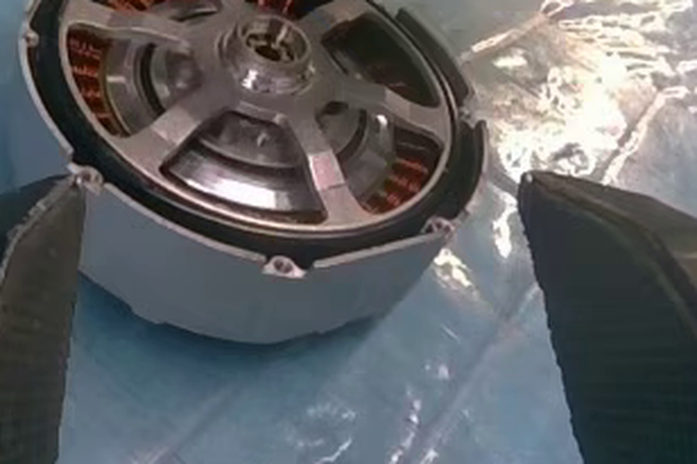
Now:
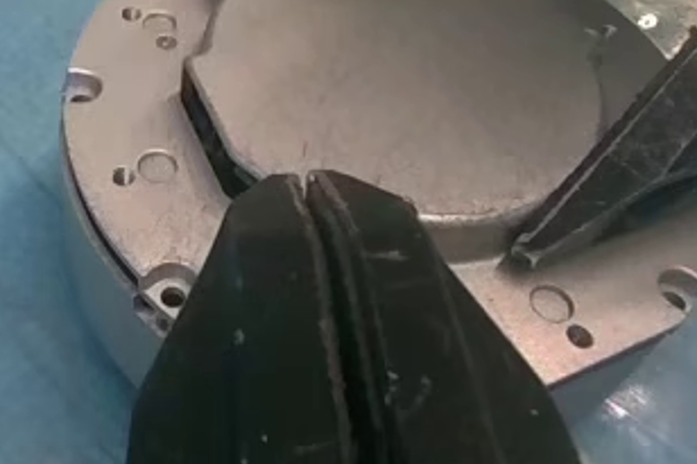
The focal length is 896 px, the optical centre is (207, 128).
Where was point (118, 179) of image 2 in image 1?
moved
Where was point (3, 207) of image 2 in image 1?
out of view
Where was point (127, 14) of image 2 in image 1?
moved
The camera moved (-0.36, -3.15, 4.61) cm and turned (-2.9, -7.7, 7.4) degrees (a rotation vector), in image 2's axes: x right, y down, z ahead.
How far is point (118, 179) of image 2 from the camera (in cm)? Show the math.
Match in image 1: it moved, so can't triangulate
Estimated depth ≈ 11.7 cm
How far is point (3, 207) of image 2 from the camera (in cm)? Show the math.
Match in image 1: out of view, so can't triangulate
Estimated depth ≈ 15.4 cm
